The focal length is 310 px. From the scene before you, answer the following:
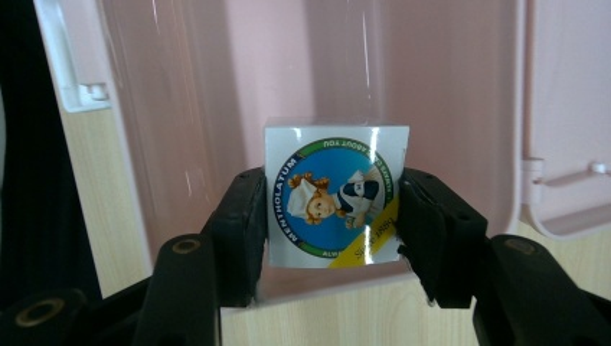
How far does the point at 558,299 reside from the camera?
53 millimetres

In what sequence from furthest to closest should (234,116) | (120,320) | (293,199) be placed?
(234,116), (293,199), (120,320)

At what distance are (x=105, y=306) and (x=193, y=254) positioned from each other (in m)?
0.019

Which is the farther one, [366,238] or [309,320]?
[309,320]

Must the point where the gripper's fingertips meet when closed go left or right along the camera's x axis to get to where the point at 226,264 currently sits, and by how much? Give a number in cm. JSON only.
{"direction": "left", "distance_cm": 2.7}

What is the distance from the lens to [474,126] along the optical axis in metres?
0.158

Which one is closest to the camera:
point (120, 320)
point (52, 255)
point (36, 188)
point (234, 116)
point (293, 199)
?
point (120, 320)

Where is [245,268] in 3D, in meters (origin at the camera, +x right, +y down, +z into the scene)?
(-0.014, 0.023, 0.074)

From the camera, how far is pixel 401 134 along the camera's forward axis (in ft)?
0.303

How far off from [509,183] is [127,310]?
0.147m

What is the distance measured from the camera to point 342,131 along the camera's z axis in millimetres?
91

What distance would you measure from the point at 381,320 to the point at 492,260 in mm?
253

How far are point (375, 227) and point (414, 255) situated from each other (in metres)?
0.015

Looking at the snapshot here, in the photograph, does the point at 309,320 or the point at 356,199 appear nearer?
the point at 356,199

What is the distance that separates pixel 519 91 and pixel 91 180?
0.270 metres

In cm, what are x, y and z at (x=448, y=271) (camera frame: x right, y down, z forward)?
(3.4, 2.3, 7.4)

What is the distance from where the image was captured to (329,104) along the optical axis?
0.244 meters

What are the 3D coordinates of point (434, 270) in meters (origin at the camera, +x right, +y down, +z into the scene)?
(0.032, 0.024, 0.076)

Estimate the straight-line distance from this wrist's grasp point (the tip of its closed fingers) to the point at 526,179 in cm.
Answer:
9.0

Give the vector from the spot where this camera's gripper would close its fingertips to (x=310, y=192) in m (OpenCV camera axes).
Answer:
(-0.007, -0.001, -0.018)

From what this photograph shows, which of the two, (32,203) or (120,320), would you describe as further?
(32,203)

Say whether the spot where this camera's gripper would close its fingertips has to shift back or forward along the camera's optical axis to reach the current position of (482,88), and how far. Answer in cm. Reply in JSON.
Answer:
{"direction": "forward", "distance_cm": 3.8}

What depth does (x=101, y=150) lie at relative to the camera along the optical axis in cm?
22.8

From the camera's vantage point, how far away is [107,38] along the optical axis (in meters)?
0.106

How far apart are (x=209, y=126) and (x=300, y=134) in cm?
16.1

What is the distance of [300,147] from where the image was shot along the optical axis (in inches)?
3.60

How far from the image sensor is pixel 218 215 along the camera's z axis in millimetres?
74
